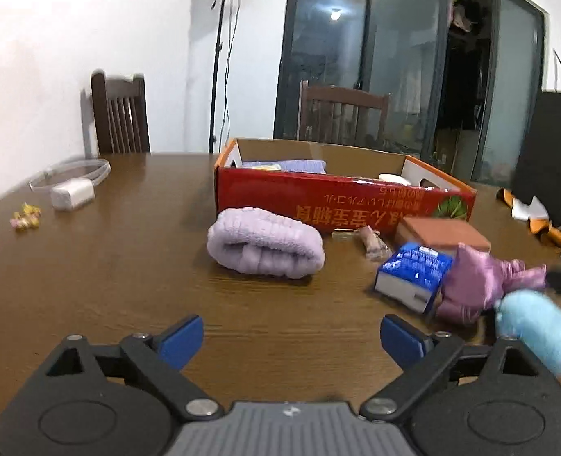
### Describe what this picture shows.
A black gripper with blue parts reaches over a brown table holding an open red-sided box, rolled-up soft cloths and several small objects, with wooden chairs behind.

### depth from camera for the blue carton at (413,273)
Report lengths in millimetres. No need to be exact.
232 millimeters

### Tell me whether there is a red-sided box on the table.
Yes, there is.

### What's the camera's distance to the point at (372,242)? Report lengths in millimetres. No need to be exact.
306 millimeters

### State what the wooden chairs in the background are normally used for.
They are normally used for sitting on.

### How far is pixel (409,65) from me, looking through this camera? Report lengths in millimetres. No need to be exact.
1868 millimeters

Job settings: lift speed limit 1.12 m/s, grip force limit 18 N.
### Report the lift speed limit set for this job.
1.12 m/s

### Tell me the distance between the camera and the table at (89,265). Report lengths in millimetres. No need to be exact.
251 millimeters

